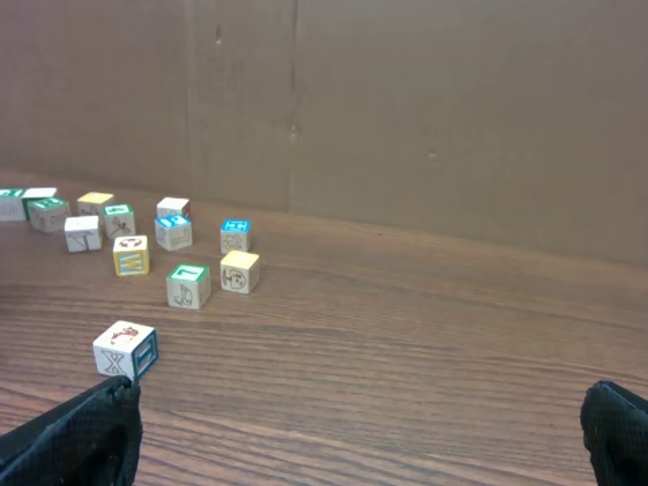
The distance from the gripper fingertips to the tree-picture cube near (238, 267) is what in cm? 36.3 cm
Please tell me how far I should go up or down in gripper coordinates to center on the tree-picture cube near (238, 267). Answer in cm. down by 13.2 cm
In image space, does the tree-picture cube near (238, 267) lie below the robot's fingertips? no
